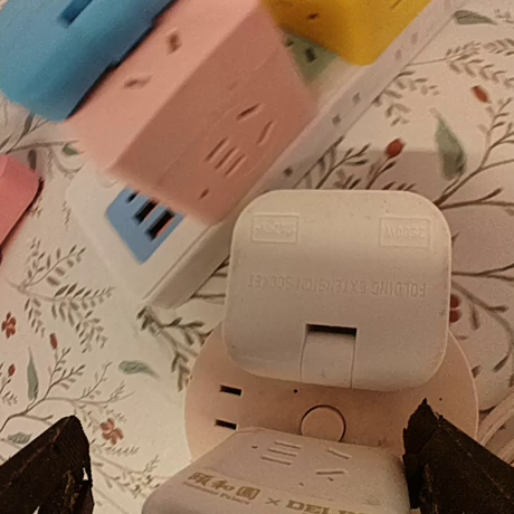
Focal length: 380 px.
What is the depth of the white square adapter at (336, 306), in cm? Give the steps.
Real size ~ 5.2 cm
Edge pixels: (332, 385), (343, 191)
Size in pixels = sqrt((343 - 332)**2 + (385 - 191)**2) = 194 px
Depth = focal length * real size / size in pixels = 380 * 5.2 / 194 = 10.2 cm
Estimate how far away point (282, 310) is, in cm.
10.1
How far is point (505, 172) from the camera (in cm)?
12.8
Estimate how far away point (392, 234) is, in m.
0.09
